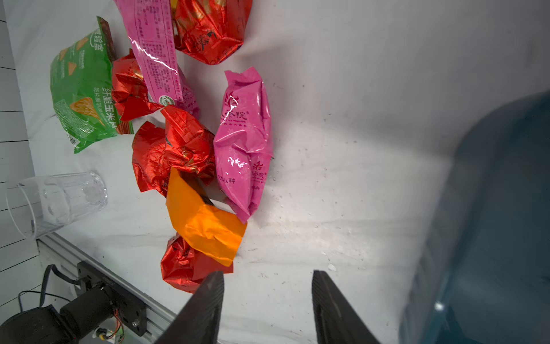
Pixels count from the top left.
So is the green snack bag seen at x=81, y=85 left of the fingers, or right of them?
left
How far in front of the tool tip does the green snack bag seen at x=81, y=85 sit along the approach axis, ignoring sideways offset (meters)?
~0.192 meters
